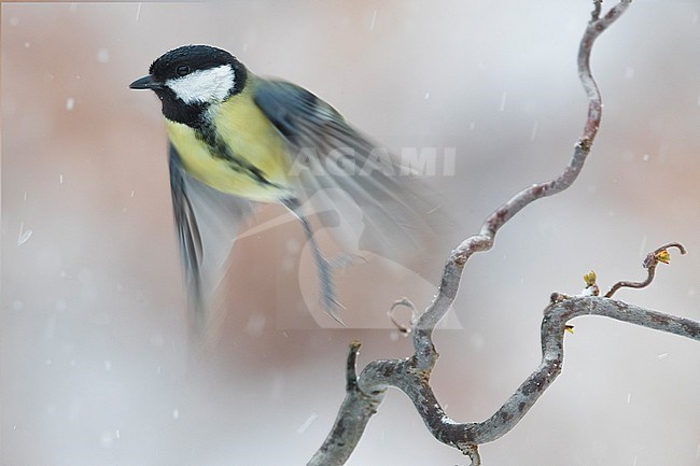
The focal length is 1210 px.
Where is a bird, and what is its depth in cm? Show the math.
Pixel: (271, 166)
Edges: (129, 86), (424, 245)
Apparent span = √((424 − 129)² + (245 − 86)²) = 335 px
Actual span ≈ 9.4 cm
Depth = focal length × actual span / apparent span = 1210 × 9.4 / 335 = 34.0 cm
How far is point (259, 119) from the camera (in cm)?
34.2
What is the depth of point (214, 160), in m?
0.340
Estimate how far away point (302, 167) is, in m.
0.328
